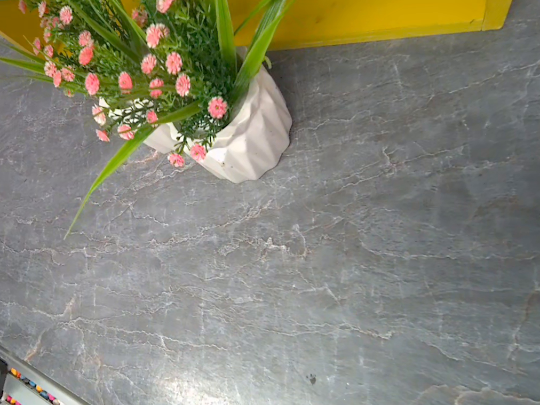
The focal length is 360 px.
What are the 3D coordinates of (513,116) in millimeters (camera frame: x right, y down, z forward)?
(158, -52, 294)

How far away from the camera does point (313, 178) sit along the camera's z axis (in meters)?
0.323

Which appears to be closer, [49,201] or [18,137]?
[49,201]

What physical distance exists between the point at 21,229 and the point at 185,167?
26.7 centimetres

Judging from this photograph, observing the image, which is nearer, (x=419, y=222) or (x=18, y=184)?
(x=419, y=222)

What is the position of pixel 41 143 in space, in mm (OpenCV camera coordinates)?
(-317, -79, 450)

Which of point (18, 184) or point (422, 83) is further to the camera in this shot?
point (18, 184)

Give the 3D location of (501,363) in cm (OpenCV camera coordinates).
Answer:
(14.0, 9.5, 25.9)

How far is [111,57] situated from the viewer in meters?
0.213

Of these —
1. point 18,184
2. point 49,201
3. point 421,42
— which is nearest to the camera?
point 421,42

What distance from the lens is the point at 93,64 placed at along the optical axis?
0.205 meters

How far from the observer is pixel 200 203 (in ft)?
1.149

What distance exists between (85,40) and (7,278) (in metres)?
0.364

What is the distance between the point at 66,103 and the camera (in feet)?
1.477

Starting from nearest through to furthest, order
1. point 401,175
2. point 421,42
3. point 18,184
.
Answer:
1. point 401,175
2. point 421,42
3. point 18,184

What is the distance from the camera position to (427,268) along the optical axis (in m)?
0.284

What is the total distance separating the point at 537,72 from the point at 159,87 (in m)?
0.257

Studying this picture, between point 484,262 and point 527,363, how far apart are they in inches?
2.34

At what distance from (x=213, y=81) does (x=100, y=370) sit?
29.8 centimetres

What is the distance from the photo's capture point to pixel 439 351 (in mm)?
269

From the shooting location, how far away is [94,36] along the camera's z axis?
8.93 inches

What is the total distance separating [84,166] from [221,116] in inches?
11.32

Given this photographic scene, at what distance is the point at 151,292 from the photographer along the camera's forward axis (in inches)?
13.51
